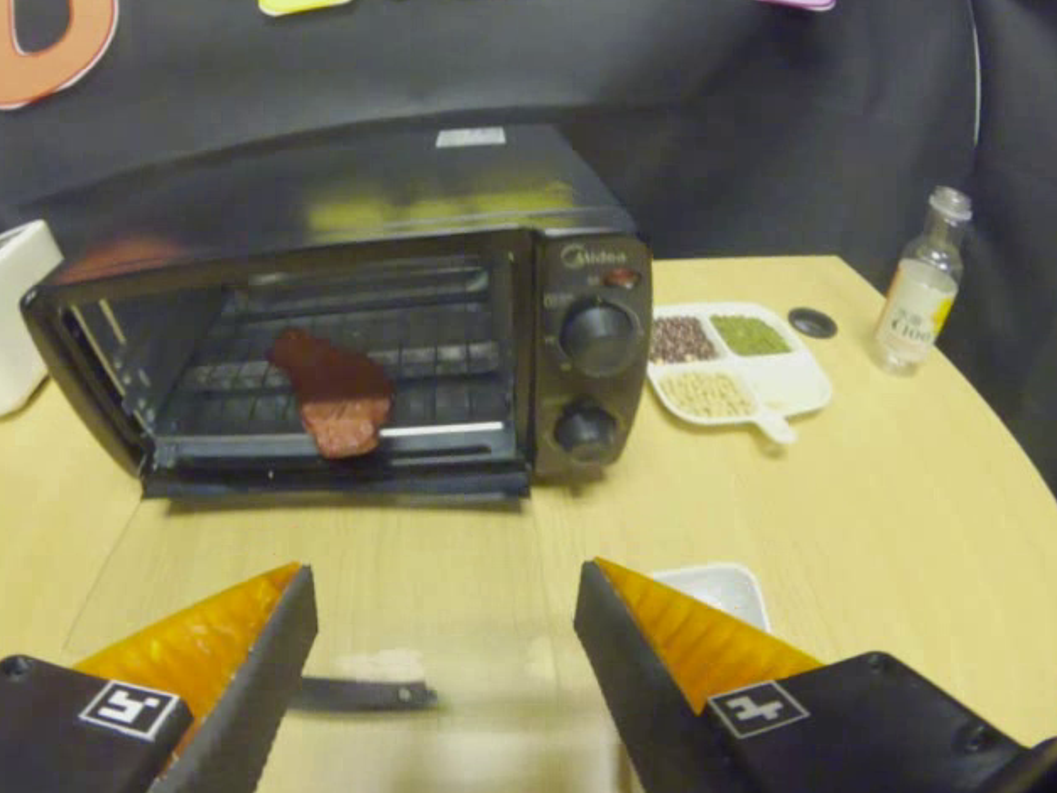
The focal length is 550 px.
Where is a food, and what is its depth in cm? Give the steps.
Pixel: (343, 388)
Opposite edges: (298, 406), (376, 364)
Apparent size = √((376 - 298)² + (406 - 364)²) = 89 px
True size ≈ 5.9 cm
Depth = focal length · true size / apparent size = 550 · 5.9 / 89 = 36.5 cm
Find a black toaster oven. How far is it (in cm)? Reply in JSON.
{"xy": [433, 245], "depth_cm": 23.2}
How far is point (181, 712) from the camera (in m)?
0.065
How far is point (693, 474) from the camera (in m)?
0.342
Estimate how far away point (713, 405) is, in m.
0.369
